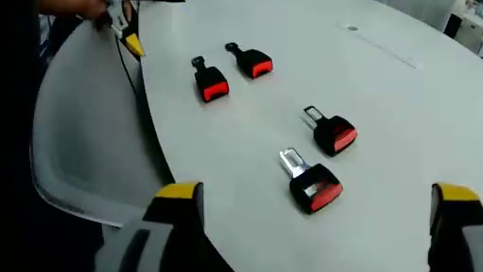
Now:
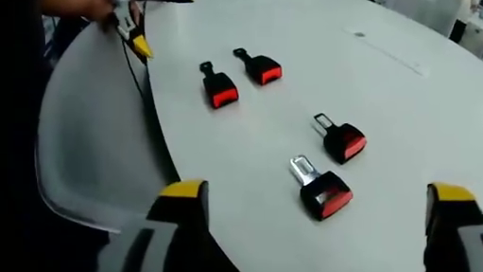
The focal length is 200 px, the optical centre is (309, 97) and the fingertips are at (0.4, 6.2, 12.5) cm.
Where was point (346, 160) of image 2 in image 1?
[336, 153]
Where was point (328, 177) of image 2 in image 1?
[317, 170]
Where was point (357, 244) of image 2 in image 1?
[348, 239]
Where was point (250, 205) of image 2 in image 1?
[240, 199]
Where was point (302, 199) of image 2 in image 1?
[292, 192]
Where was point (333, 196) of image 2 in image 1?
[322, 189]
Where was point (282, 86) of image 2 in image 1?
[272, 79]
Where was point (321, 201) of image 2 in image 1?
[310, 194]
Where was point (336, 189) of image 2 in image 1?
[325, 181]
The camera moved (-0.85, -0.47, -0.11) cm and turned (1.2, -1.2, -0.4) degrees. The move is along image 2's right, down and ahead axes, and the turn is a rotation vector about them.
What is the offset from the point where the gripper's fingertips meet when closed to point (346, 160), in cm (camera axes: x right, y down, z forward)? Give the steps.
In image 1: (336, 153)
Lens distortion: small
Without the rotation = (336, 153) rotated by (-1.2, 1.2, 0.4) degrees = (340, 158)
Disparity in x = 340 − 346 = -6 px, too small to triangulate
Estimated depth ≈ 26.1 cm
Right of the camera ≈ 5.1 cm
Down from the camera ≈ 8.6 cm
From the fingertips = (right, down, depth) − fingertips = (5.1, 8.6, 26.1) − (0.4, 6.2, 12.5) = (4.7, 2.4, 13.6) cm
Between the fingers? no
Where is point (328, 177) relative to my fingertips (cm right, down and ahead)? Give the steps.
In image 1: (317, 170)
Lens distortion: small
Without the rotation = (317, 170) rotated by (-1.2, 1.2, 0.4) degrees = (321, 175)
Disparity in x = 321 − 328 = -7 px, too small to triangulate
Estimated depth ≈ 21.8 cm
Right of the camera ≈ 2.2 cm
Down from the camera ≈ 9.3 cm
From the fingertips = (right, down, depth) − fingertips = (2.2, 9.3, 21.8) − (0.4, 6.2, 12.5) = (1.8, 3.1, 9.3) cm
Between the fingers? no
